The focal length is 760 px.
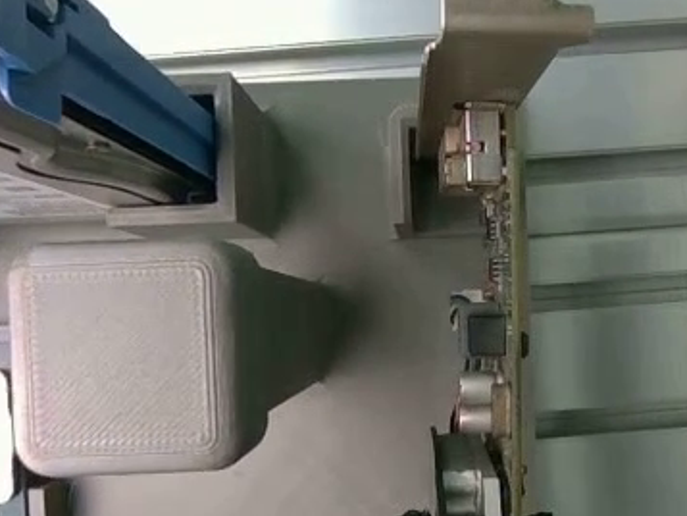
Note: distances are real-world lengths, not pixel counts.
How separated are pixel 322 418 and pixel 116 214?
8.4 centimetres

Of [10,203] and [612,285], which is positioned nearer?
[10,203]

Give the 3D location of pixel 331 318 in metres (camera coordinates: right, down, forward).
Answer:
(-0.003, 0.019, 0.234)

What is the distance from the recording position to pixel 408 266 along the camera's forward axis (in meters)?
0.232

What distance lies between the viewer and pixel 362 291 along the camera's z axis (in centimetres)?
23.4

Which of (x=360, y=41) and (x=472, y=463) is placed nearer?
(x=472, y=463)

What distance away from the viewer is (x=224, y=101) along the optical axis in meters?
0.201

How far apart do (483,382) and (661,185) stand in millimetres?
119

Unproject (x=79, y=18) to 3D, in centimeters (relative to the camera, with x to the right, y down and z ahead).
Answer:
(-4.1, -3.7, 12.8)

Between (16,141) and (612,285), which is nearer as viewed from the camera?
(16,141)

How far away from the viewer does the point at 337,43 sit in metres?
0.245

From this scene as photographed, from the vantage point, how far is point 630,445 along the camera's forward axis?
0.225 meters

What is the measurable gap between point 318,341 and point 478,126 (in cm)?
9.1

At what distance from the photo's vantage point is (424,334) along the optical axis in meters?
0.231

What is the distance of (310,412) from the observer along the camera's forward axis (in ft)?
0.764

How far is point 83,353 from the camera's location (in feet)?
0.311

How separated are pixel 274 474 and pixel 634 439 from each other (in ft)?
0.369

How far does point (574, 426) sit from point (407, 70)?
0.124 metres

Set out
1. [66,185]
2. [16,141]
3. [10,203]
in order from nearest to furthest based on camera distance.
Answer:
[16,141] < [66,185] < [10,203]

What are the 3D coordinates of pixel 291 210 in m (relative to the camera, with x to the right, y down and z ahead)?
(-0.015, -0.014, 0.238)

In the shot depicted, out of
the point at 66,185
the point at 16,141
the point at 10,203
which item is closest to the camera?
the point at 16,141

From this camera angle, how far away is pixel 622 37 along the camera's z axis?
233 mm

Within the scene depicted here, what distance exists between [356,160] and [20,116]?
12.7cm
